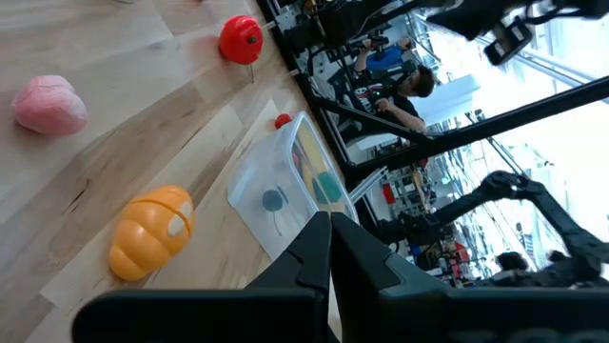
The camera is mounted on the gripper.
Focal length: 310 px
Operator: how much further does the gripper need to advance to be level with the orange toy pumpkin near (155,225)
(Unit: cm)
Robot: 6.9
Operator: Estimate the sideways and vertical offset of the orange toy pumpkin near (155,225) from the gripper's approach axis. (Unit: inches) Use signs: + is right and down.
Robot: (-4.0, 1.5)
